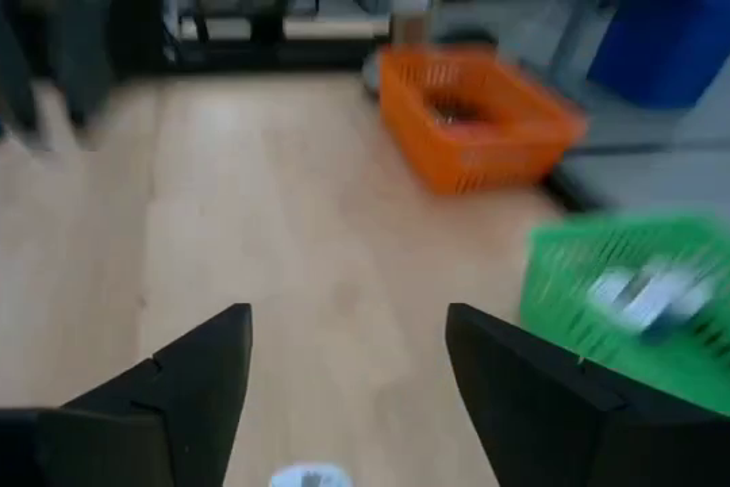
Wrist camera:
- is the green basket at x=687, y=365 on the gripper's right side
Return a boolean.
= True
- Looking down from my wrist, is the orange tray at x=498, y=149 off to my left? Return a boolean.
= False
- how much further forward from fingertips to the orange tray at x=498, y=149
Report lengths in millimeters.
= 206
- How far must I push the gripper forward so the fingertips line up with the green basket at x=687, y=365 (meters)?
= 0.098
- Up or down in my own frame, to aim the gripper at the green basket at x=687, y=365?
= down
